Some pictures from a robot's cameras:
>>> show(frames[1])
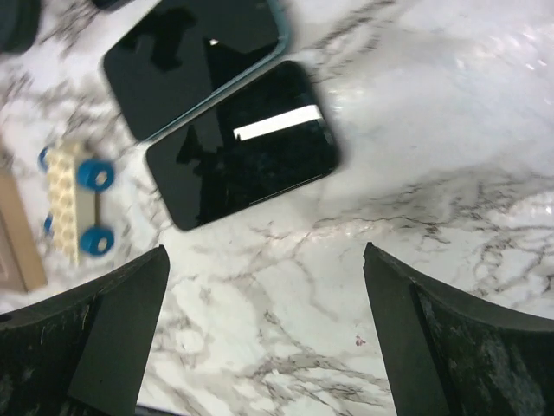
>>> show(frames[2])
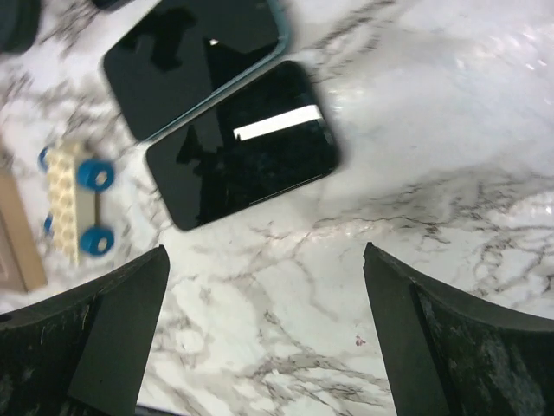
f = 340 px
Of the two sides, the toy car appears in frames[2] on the left.
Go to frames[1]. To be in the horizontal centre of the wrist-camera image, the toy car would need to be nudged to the right.
